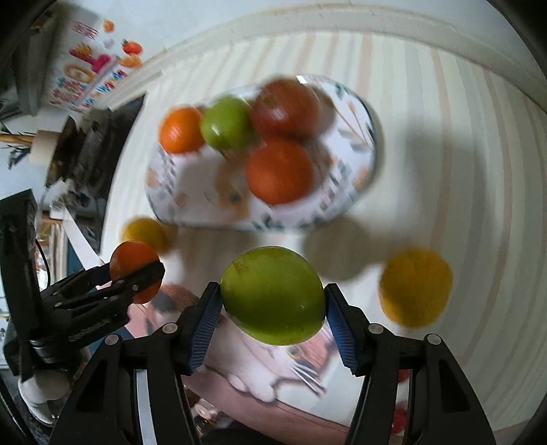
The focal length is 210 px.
Along the image's horizontal, which way should someone push the green fruit at (272, 292) to move it toward the orange at (179, 130), right or left? Answer: left
Would the orange at (179, 130) lead if the green fruit at (272, 292) and the orange at (179, 130) got reeled in toward the camera together? Answer: no
Measuring horizontal pixel position from the image's left edge, is the green fruit at (272, 292) farther from that edge than the orange at (179, 130)? Answer: yes
If the two were slid sideways, each keeping its distance from the camera, until they overlapped in the picture, which of the green fruit at (272, 292) or the orange at (179, 130) would be partly hidden? Answer: the orange
In pixel coordinates where y counts downward from the top row, which of the orange at (179, 130) or the green fruit at (272, 292) has the smaller y value? Answer: the orange
